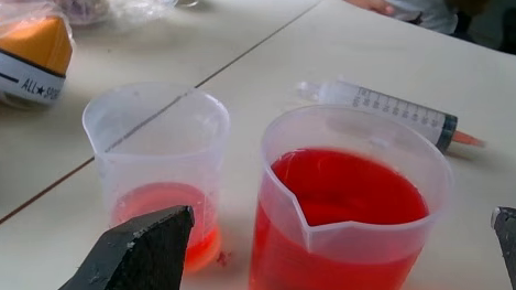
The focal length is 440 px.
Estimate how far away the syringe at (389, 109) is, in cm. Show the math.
Actual size ≈ 16.4 cm
Opposite edges: (322, 83), (481, 146)
Size in the image = √((481 - 322)² + (146 - 83)²) = 171 px
Distance = focal length · actual size / size in the image = 440 · 16.4 / 171 = 42.2 cm
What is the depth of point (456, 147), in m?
0.432
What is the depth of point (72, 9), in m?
0.455
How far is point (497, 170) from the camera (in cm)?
41.4
